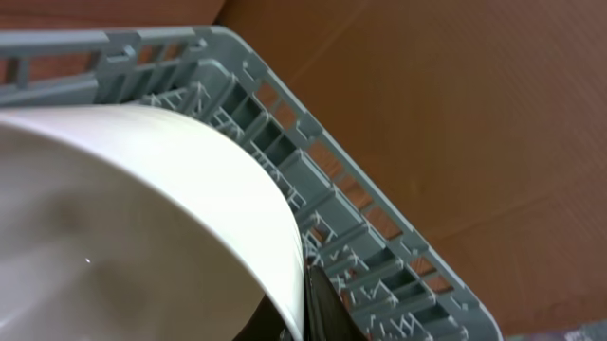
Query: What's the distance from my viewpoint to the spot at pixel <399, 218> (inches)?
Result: 14.0 inches
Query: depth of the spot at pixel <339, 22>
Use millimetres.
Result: 456 millimetres
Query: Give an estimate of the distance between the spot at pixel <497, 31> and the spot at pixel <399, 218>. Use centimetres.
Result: 26.1 centimetres
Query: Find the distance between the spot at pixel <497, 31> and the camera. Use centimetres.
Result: 37.5 centimetres
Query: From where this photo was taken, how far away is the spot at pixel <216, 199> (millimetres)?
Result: 78 millimetres
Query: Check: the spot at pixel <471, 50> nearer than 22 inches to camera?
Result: yes
